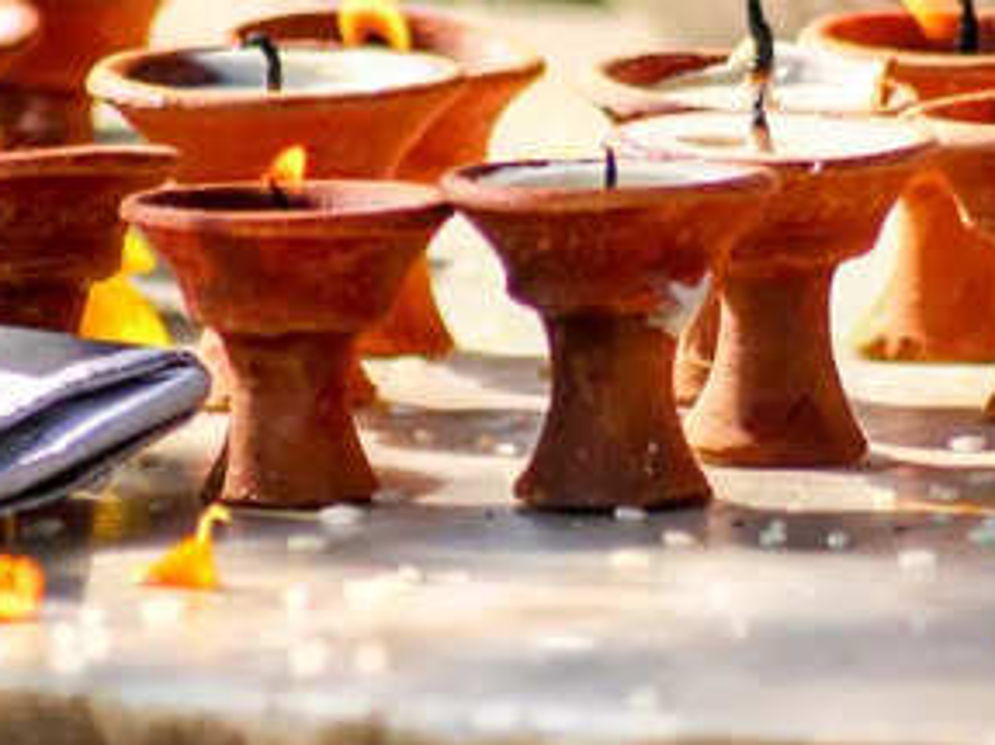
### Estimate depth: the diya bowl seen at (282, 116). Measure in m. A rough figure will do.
About 1.06m from the camera.

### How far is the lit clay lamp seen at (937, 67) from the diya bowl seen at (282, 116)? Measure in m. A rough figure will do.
~0.11m

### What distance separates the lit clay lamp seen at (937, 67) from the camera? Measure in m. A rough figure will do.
Depth: 1.09m.

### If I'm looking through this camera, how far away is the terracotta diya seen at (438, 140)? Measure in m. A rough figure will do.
Roughly 1.12m.

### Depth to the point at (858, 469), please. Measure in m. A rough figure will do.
I'd estimate 1.05m.

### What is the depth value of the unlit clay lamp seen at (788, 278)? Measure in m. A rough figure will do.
The depth is 1.03m.

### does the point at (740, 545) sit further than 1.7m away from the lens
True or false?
False.

